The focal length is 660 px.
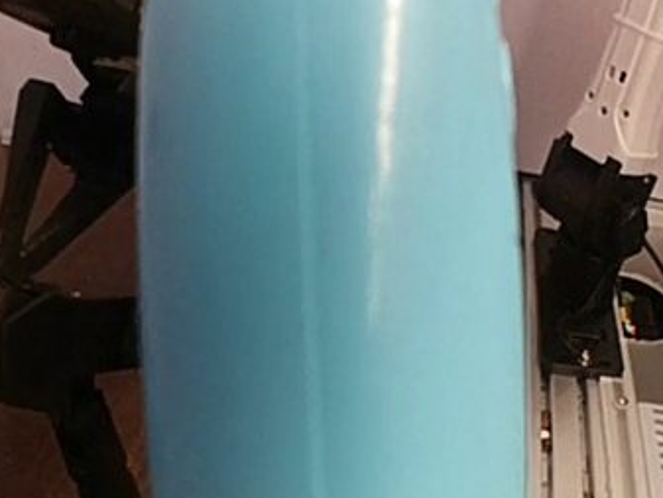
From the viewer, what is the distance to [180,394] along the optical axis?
0.151ft

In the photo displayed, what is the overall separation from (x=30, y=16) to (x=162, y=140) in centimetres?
15.5

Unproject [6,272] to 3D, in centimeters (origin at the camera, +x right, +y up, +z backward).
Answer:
(-12.5, -0.8, -23.4)

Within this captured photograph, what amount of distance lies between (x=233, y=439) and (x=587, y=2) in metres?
0.69

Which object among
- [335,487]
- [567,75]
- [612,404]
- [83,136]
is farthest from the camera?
[567,75]

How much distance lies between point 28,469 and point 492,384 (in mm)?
442

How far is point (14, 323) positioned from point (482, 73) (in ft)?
0.56

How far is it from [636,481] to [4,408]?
0.46 meters

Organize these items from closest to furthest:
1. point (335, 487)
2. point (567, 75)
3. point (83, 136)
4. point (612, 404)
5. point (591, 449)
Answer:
point (335, 487) < point (83, 136) < point (591, 449) < point (612, 404) < point (567, 75)

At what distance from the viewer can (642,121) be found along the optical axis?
1.433 feet

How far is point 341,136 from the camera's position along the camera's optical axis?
45 mm

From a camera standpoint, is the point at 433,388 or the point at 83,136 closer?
the point at 433,388

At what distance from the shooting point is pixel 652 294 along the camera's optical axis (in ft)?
1.89

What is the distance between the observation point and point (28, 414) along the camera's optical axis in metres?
0.44

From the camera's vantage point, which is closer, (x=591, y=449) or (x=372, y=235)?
(x=372, y=235)

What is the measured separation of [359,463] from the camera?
0.140 feet

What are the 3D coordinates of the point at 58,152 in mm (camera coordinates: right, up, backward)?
(-108, 39, -245)

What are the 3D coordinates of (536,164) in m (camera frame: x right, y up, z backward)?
(0.234, 0.098, -0.732)

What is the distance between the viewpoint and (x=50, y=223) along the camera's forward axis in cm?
25.1

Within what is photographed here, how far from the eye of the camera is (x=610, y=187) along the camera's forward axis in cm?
45.7

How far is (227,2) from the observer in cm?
4.7

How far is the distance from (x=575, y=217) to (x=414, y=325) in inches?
18.72

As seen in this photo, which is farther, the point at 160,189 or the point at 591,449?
the point at 591,449
